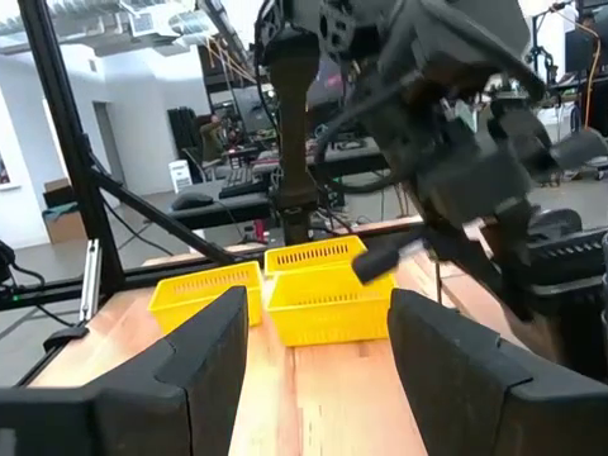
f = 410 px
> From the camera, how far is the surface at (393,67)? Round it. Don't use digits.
twenty-six centimetres
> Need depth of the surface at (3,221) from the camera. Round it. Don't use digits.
four hundred forty-three centimetres
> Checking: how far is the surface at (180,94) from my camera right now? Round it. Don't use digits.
four hundred fifty-five centimetres
